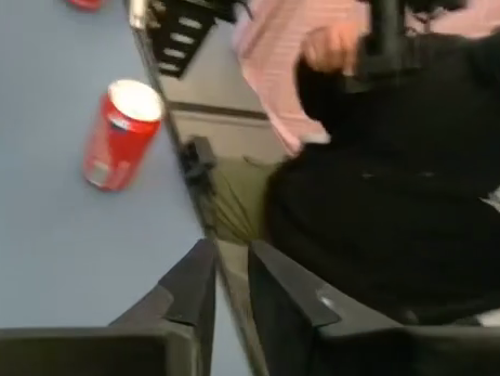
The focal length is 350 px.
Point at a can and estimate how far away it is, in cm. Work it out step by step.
Position in the image: (132, 106)
Endpoints: (106, 189), (140, 82)
Size in pixels = sqrt((140 - 106)^2 + (189 - 82)^2) = 112 px
True size ≈ 12.4 cm
Depth = focal length * true size / size in pixels = 350 * 12.4 / 112 = 38.8 cm
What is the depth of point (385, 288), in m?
0.53
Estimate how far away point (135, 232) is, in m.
0.42
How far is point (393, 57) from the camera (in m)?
0.33
